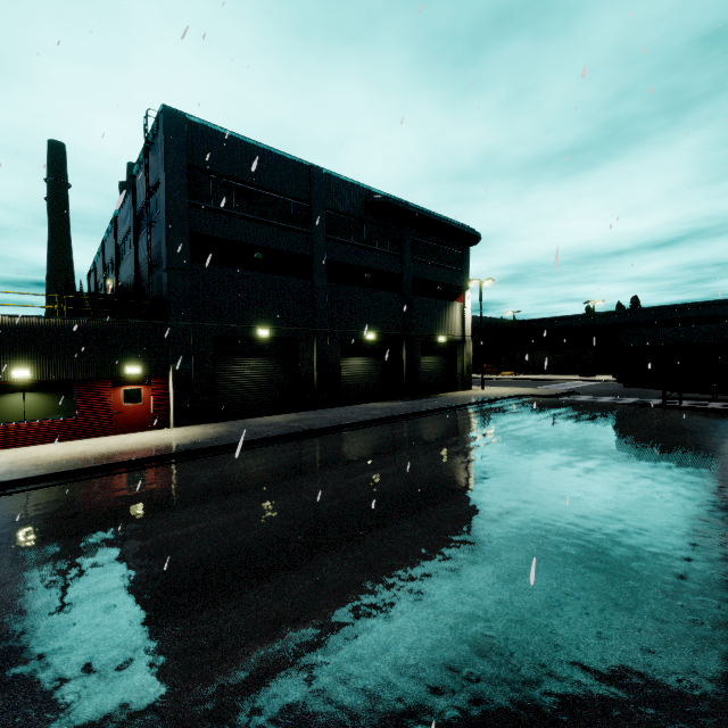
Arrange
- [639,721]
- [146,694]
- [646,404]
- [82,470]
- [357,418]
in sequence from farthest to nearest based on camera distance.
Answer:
1. [646,404]
2. [357,418]
3. [82,470]
4. [146,694]
5. [639,721]

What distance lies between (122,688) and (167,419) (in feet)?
49.1

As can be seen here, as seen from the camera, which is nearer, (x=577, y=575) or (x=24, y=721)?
(x=24, y=721)

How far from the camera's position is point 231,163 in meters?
19.0

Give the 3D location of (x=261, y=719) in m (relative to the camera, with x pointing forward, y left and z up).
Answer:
(3.22, 0.91, -3.15)

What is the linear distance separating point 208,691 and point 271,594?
147cm

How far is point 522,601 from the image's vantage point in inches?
185

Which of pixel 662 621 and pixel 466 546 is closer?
pixel 662 621

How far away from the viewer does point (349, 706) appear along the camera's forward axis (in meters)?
3.32

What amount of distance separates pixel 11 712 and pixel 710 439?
18525 millimetres

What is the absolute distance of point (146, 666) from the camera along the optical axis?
3.83 meters

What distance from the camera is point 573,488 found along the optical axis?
28.3 ft

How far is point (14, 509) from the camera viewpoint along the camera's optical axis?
8.27 meters

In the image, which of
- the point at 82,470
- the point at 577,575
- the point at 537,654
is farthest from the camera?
the point at 82,470

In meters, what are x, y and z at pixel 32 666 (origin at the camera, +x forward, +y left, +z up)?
(3.87, 3.53, -3.21)

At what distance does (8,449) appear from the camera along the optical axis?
13211 mm

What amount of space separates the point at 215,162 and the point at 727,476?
914 inches

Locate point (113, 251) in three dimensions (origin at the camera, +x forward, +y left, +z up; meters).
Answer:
(29.47, 20.31, 9.07)

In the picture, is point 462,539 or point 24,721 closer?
point 24,721

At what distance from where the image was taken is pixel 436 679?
358cm

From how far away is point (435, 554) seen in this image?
5.88 metres

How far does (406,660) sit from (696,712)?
2544 mm

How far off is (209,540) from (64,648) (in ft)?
8.23
